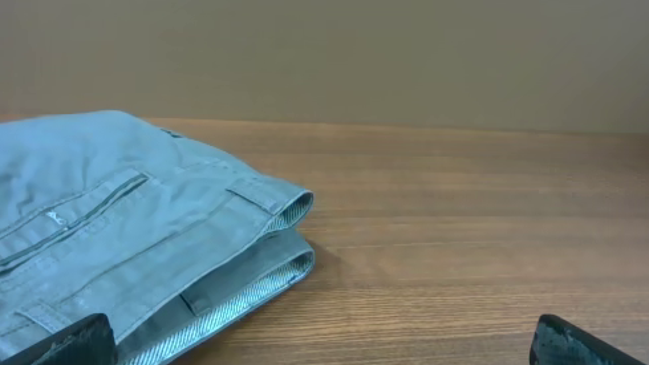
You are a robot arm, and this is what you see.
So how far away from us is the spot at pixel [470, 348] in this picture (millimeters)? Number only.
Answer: 313
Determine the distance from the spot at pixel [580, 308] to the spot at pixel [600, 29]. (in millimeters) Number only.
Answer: 436
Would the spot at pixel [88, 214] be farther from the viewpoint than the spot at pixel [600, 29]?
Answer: no
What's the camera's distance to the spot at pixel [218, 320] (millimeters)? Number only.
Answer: 279
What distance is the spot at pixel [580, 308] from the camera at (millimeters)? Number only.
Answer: 357
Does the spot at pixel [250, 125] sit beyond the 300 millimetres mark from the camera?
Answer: yes
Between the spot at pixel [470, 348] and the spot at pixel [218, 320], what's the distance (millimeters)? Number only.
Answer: 182
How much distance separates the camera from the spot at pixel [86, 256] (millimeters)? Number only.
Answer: 267
